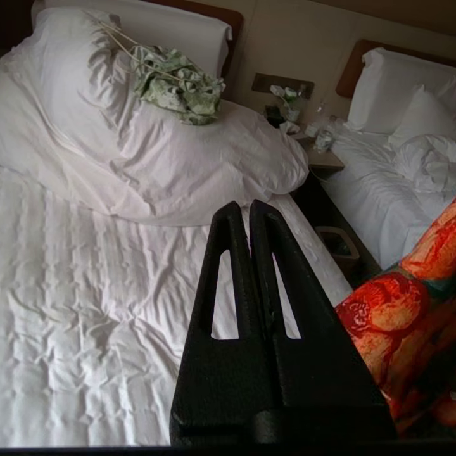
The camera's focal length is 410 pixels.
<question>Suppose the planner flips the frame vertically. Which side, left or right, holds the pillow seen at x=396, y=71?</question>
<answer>right</answer>
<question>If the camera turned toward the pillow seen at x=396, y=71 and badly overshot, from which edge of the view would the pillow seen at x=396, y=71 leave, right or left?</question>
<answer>left</answer>
